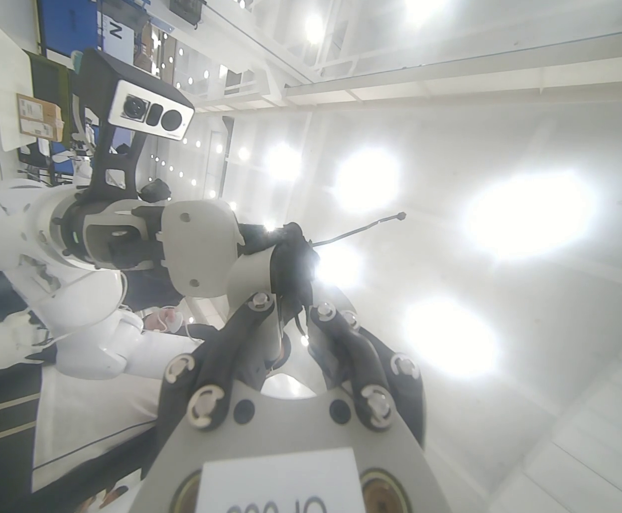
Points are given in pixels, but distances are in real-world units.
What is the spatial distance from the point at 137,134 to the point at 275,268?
17.1 centimetres

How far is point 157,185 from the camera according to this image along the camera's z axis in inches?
79.02

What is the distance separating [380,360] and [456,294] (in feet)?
16.654

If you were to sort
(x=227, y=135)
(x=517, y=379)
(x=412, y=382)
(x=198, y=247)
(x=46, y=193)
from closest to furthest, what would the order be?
1. (x=412, y=382)
2. (x=198, y=247)
3. (x=46, y=193)
4. (x=517, y=379)
5. (x=227, y=135)

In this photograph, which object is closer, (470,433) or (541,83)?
(541,83)

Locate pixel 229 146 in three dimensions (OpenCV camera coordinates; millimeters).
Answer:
(-2591, -3474, 6781)

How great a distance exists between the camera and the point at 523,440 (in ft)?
13.089

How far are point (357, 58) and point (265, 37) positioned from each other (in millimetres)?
2295

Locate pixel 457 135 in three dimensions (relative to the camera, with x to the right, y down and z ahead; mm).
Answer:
(2612, -2172, 4139)

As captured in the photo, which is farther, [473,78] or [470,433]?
[470,433]

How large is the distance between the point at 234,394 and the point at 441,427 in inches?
237.53

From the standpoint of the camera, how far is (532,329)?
13.022 feet

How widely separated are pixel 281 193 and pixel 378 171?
2.592 meters

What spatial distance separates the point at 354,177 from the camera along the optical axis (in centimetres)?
502.6

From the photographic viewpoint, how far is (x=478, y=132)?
398.3 cm

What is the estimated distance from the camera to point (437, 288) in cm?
443.6

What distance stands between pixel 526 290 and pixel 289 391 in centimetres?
507.8

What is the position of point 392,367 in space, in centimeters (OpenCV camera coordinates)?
(2.7, 3.7, 7.7)

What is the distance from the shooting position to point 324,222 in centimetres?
544.4

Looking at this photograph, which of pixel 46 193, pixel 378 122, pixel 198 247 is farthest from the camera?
pixel 378 122

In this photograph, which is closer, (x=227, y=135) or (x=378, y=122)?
(x=378, y=122)

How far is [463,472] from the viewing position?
4.322 meters

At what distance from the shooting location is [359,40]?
456.9 cm
